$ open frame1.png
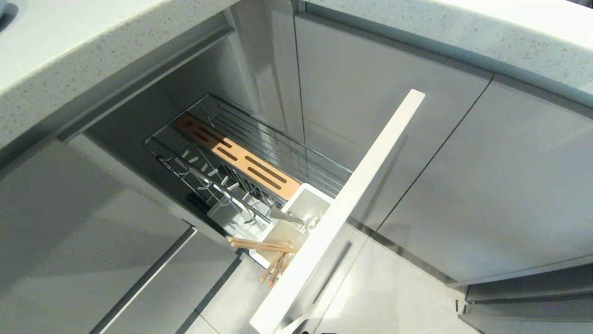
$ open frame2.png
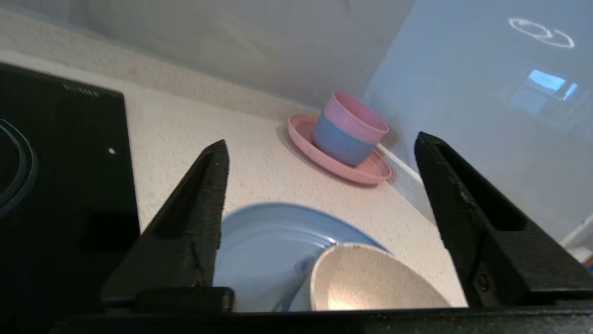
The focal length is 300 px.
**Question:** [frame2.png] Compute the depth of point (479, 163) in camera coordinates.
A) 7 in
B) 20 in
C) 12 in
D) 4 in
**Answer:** B

